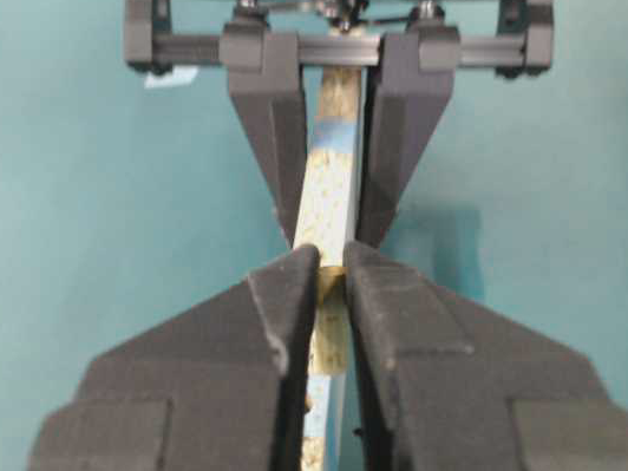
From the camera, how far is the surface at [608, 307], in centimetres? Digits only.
26.5
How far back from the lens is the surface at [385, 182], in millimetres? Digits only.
257
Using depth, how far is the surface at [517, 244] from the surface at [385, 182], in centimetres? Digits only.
6.7
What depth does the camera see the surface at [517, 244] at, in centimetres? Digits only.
29.2
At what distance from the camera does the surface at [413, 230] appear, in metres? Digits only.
0.303
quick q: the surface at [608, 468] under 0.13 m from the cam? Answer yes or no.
Yes
